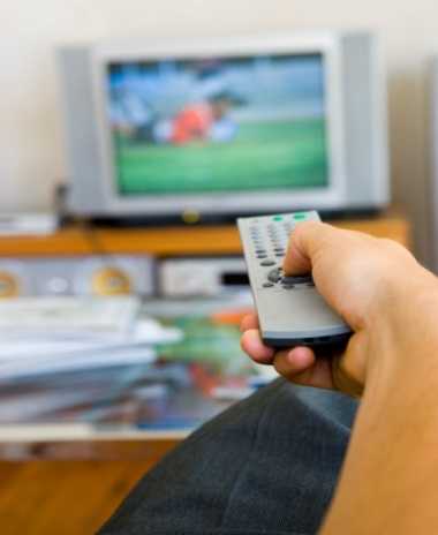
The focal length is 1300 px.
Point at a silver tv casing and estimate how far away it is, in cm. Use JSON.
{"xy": [341, 126], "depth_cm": 308.4}
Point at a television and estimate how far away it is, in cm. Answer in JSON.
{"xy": [226, 126], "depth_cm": 309.4}
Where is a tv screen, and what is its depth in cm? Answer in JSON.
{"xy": [218, 125], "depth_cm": 309.6}
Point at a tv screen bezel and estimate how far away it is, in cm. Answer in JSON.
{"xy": [225, 198], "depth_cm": 312.9}
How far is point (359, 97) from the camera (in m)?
3.07
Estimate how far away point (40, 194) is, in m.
3.46
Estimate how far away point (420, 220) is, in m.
3.34
